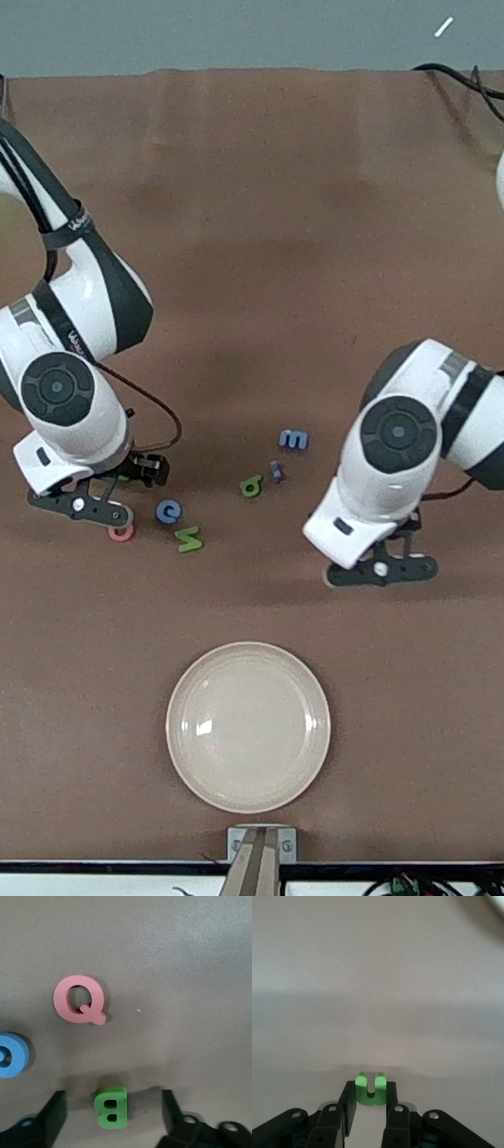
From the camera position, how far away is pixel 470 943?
6.61 inches

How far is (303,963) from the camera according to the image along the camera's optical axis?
17.5 centimetres

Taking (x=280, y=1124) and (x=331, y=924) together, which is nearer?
(x=280, y=1124)

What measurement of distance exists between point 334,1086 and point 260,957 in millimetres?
130

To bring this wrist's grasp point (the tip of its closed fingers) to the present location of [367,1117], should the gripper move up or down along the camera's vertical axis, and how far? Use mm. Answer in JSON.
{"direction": "down", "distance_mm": 24}

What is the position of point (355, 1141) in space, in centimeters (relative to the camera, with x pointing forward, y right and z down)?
(18.9, -2.1, 11.2)

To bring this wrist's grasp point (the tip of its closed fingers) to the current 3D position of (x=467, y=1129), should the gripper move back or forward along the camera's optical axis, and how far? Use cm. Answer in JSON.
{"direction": "back", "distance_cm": 6.7}

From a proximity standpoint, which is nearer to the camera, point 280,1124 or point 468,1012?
point 280,1124

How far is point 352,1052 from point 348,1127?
0.216 ft

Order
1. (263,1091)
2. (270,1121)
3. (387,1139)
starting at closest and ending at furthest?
1. (387,1139)
2. (270,1121)
3. (263,1091)

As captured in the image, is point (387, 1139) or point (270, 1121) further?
point (270, 1121)

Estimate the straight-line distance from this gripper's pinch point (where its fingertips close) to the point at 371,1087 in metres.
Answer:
0.017

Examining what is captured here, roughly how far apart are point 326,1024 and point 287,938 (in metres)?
0.079

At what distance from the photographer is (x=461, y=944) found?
0.168 meters

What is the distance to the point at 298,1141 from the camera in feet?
0.347

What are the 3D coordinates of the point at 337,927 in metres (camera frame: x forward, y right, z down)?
(0.171, -0.033, -0.079)

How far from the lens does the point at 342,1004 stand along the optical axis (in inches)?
6.96

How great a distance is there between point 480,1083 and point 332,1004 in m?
0.150

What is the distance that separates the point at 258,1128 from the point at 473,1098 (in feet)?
0.551

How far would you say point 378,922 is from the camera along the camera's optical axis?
169 millimetres

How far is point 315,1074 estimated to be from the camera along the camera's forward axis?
18.4 cm

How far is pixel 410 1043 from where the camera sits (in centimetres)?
17.8

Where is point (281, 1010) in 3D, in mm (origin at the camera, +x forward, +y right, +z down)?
(179, -84, -10)

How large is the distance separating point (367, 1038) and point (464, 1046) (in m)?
0.086

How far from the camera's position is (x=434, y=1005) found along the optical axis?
0.174 metres

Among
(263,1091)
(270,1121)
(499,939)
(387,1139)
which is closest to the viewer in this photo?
(387,1139)

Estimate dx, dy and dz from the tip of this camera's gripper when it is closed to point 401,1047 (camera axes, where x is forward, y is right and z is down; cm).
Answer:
(1.5, 2.7, -4.1)
